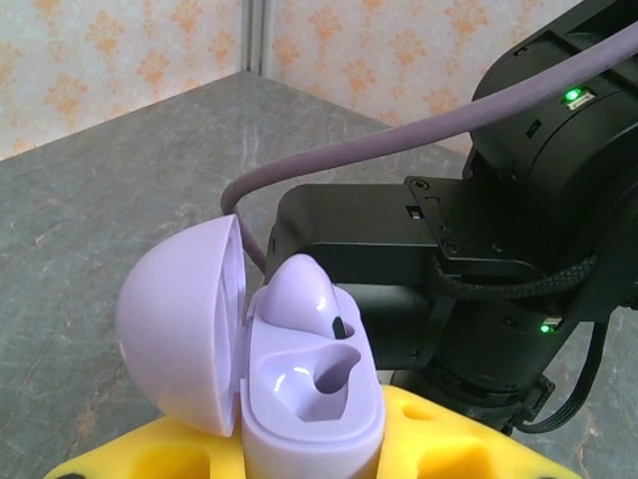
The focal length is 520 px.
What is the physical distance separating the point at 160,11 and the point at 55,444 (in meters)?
0.582

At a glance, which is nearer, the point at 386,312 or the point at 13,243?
the point at 386,312

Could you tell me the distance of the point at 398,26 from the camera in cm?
72.9

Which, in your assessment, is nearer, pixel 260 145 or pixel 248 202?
pixel 248 202

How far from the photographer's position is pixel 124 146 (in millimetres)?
618

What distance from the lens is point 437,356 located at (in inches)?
8.58

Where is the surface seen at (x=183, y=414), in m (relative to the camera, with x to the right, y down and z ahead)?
(-0.017, 0.022, 0.066)

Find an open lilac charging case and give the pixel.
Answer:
(311, 417)

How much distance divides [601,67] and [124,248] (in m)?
0.430

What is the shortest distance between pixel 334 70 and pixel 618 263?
0.729 m

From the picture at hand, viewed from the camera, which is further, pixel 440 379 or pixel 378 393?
pixel 440 379

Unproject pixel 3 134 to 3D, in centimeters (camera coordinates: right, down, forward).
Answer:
(-36.7, -12.2, 58.1)

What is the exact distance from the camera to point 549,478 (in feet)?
0.204

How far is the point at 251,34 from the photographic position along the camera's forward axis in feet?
2.774

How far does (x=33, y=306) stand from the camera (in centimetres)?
41.0

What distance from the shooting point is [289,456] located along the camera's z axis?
6.4 centimetres

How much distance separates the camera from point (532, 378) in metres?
0.210

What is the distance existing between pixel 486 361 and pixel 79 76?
2.035 feet
